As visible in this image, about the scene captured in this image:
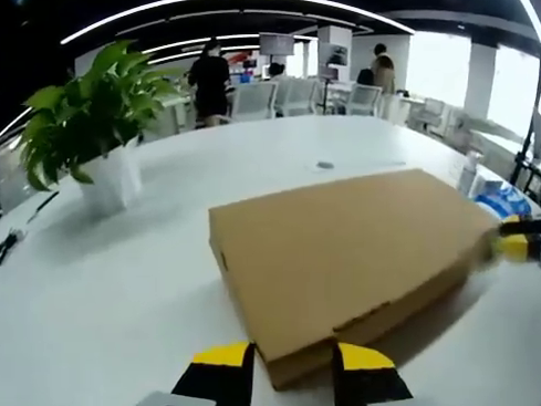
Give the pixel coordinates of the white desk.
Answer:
(94, 300)

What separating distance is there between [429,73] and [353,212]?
18.200 ft

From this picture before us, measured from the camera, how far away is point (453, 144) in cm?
352.3

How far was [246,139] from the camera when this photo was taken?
731mm

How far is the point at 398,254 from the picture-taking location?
15.5cm

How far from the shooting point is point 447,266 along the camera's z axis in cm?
14.3

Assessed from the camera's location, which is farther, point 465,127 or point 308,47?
point 308,47

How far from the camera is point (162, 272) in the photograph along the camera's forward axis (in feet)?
0.893

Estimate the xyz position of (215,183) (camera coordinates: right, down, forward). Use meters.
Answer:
(-0.115, -0.043, 0.478)

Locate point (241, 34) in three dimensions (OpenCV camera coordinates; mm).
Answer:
(-883, -4532, 5044)

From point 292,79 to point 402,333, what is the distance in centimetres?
265.7

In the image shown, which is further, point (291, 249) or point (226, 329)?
point (226, 329)

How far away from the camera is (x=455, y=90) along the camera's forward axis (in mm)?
3210

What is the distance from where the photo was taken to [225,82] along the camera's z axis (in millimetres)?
2386

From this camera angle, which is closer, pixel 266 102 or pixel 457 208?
pixel 457 208

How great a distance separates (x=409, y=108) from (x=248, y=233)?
4.981 metres

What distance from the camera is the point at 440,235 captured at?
0.173m

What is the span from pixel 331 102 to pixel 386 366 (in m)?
4.190
